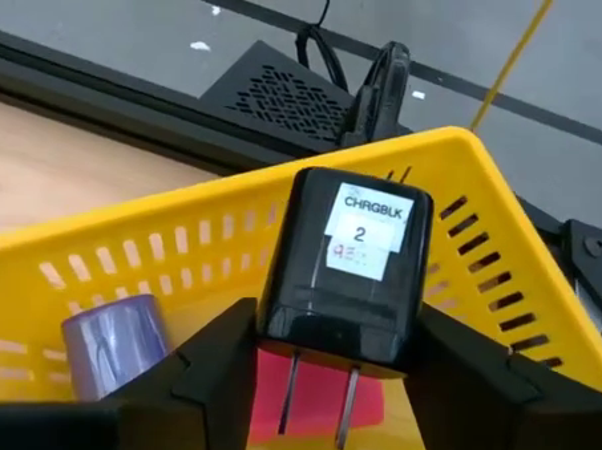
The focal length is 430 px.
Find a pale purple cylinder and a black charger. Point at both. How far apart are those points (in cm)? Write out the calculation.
Pale purple cylinder: at (113, 348), depth ≈ 11.3 cm
Black charger: at (347, 271), depth ≈ 8.6 cm
Gap in the image plane ≈ 6.1 cm
Depth gap = 11.3 − 8.6 = 2.7 cm
Straight-line distance = √(gap in the image plane² + depth gap²) = √(6.1² + 2.7²) = 6.7 cm
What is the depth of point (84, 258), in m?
0.111
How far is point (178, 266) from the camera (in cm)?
13.4
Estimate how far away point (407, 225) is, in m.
0.090
